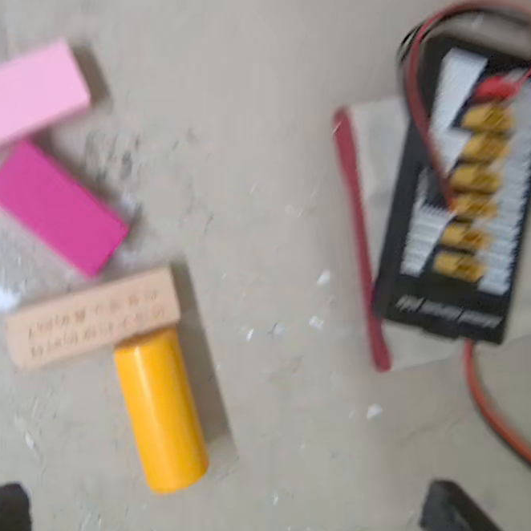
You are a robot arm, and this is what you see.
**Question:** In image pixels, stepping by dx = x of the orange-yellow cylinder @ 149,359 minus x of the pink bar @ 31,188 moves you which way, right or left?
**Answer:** right

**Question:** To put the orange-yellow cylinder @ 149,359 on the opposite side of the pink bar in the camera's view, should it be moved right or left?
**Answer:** left

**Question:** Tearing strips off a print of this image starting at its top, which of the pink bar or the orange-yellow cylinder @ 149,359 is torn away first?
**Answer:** the pink bar

